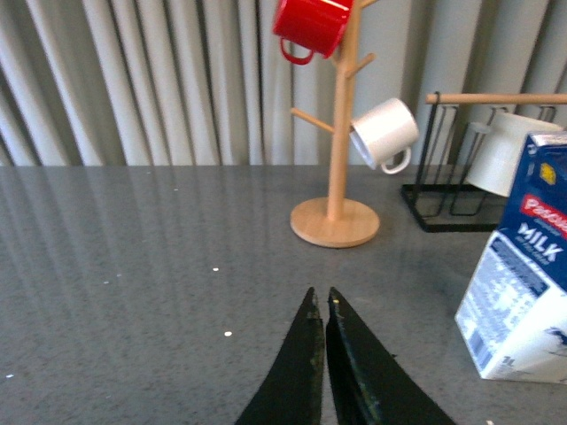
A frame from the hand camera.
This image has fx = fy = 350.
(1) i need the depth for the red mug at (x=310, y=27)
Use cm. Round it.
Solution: 35 cm
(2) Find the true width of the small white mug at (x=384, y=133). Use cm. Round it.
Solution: 8 cm
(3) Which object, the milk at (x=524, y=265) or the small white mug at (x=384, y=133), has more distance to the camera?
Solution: the small white mug
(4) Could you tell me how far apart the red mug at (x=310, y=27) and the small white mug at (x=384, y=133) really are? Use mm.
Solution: 150 mm
